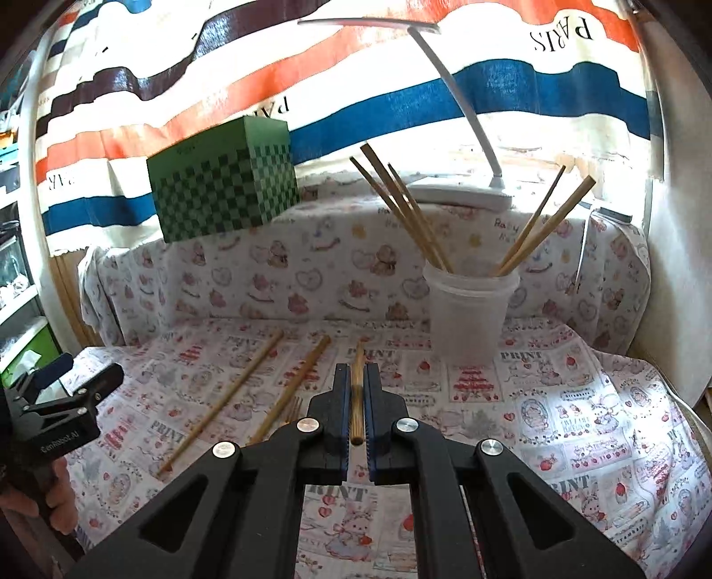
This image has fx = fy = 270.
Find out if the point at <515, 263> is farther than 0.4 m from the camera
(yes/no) no
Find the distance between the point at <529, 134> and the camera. 0.205 m
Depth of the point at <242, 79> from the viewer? 0.287 m
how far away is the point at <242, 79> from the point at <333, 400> 0.452 m
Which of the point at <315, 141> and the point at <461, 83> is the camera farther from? the point at <315, 141>
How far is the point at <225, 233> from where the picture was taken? 0.321 m
